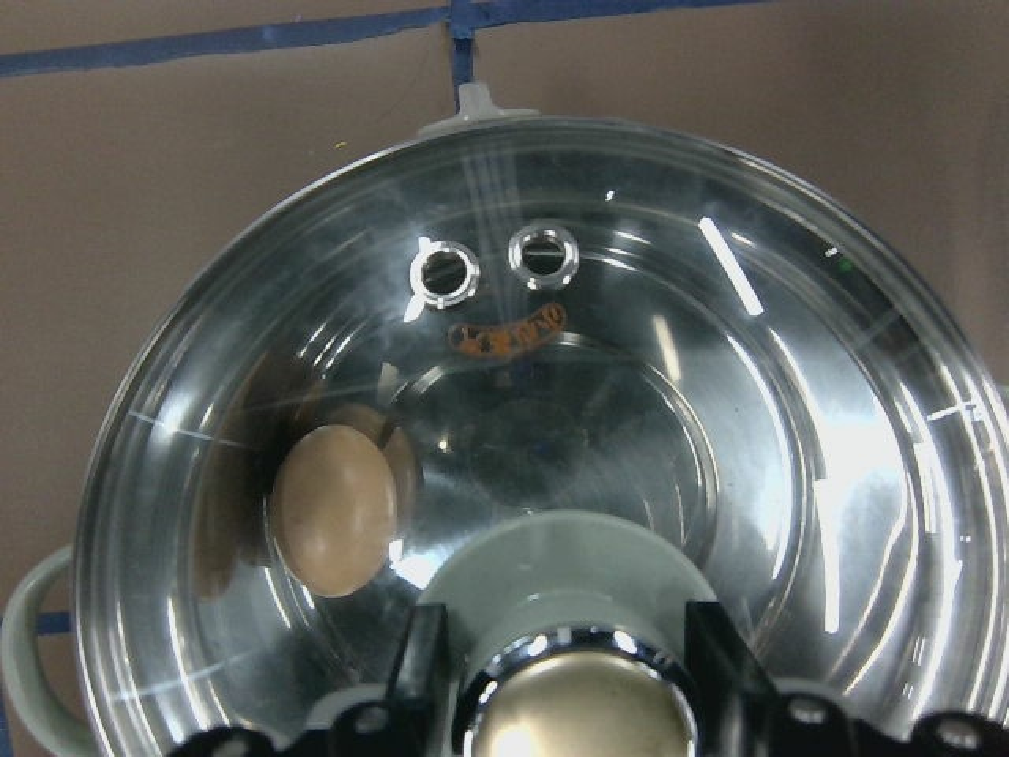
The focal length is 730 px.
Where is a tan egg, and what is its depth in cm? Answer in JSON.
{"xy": [335, 489], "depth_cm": 24.2}
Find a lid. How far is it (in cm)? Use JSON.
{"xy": [541, 314], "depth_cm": 25.2}
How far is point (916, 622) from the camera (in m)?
0.206
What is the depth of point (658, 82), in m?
0.302
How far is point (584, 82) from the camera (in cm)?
30.2
